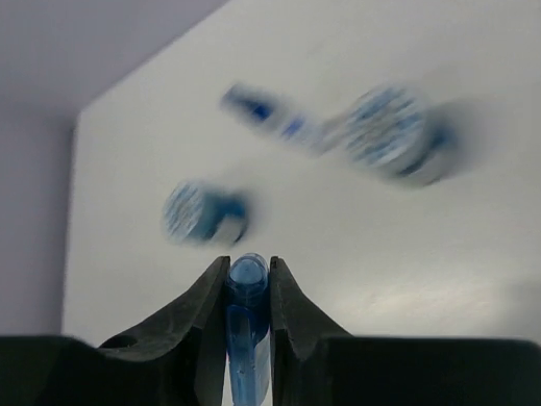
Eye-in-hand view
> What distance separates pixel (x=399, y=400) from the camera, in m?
0.031 meters
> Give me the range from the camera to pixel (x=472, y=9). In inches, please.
13.8 inches
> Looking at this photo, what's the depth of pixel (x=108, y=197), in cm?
70.0 centimeters
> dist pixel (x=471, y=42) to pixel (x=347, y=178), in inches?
6.1 inches
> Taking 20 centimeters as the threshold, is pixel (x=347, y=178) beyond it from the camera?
yes
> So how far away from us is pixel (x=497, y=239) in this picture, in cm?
30.3 centimeters
